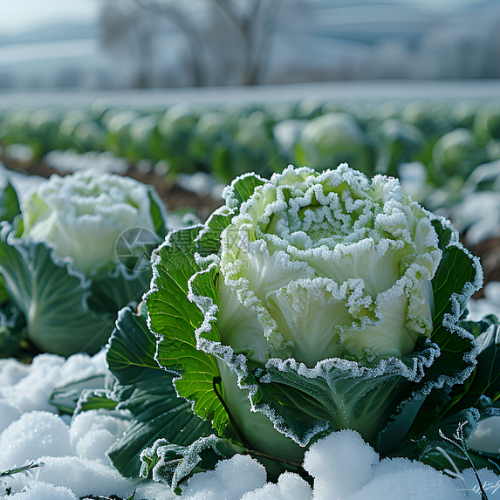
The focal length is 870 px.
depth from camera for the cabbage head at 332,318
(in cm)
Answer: ~67.6 centimetres
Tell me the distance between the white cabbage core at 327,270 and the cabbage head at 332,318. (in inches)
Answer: ~1.5 inches
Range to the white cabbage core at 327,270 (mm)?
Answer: ~671 millimetres
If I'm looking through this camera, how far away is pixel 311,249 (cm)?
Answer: ~67.3 centimetres
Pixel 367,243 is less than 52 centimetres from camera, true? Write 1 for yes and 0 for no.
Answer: 0
